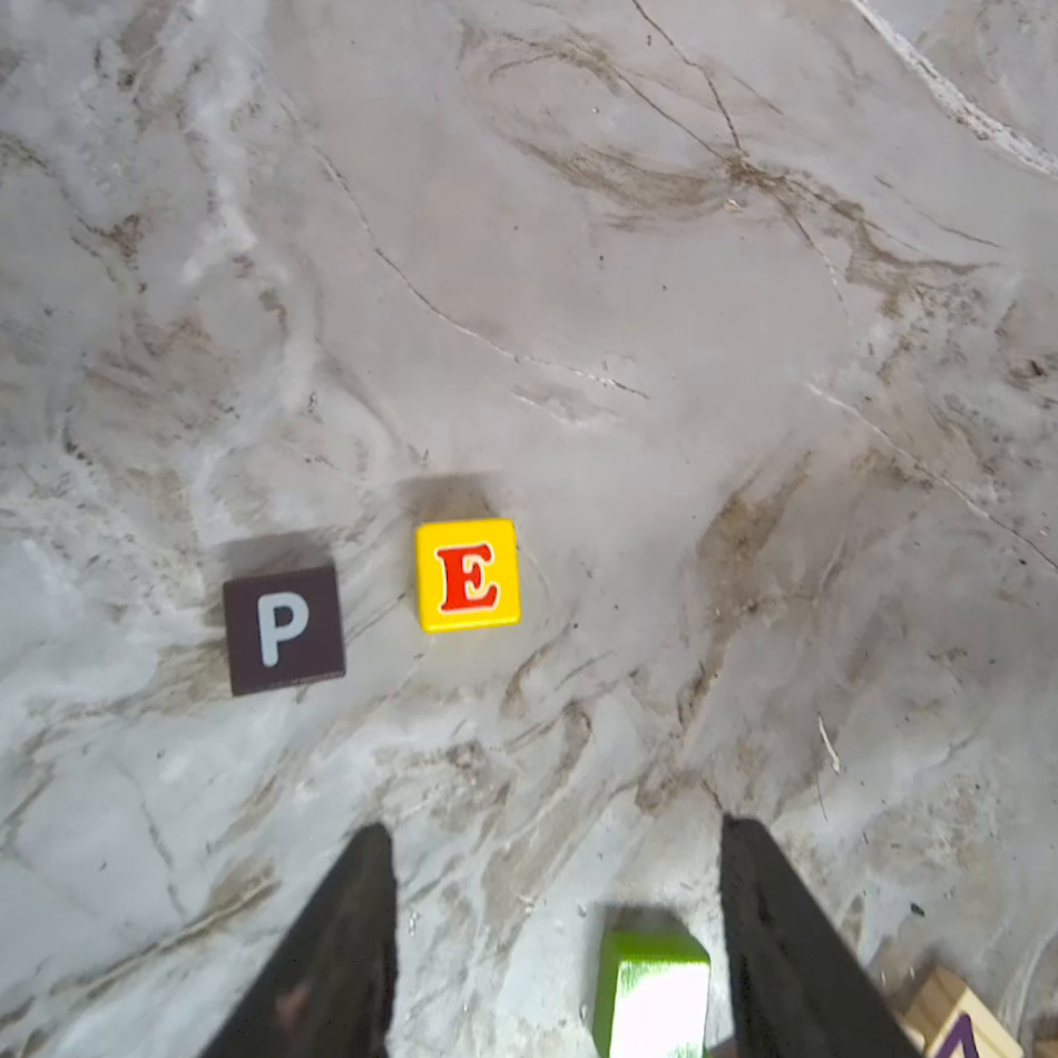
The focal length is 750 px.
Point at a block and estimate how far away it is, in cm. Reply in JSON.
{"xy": [466, 551], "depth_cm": 21.8}
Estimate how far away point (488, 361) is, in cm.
24.7
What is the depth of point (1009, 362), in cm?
29.9
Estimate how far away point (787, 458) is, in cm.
27.0
